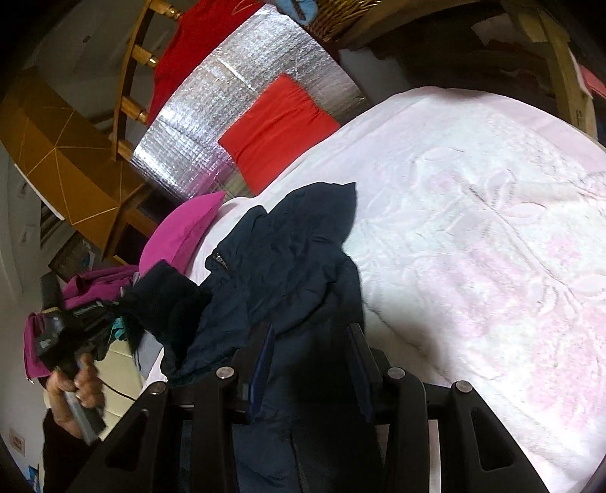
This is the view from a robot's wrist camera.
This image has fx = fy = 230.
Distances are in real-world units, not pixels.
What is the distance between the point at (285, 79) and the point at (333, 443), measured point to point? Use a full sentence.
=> From the point at (285, 79) to the point at (333, 443) it is 101.3 centimeters.
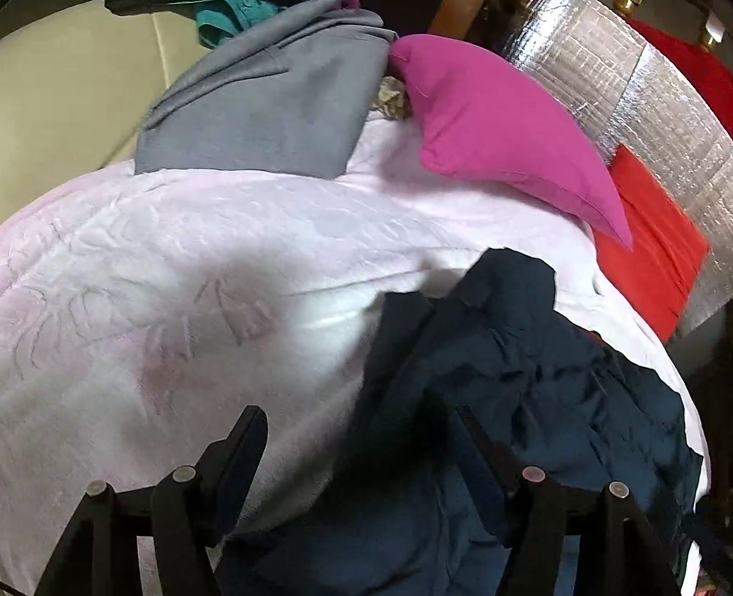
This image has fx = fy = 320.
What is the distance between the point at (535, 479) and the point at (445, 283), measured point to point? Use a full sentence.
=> From the point at (535, 479) to the point at (445, 283) it is 22.2 centimeters.
